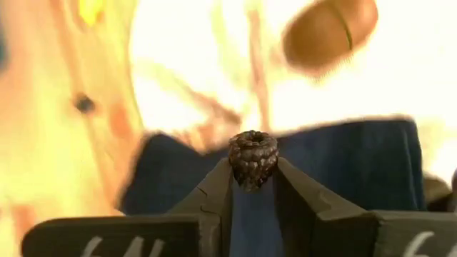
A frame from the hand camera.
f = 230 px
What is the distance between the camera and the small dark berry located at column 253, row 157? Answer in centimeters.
9.7 centimeters
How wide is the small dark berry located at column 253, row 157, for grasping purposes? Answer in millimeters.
21 millimeters
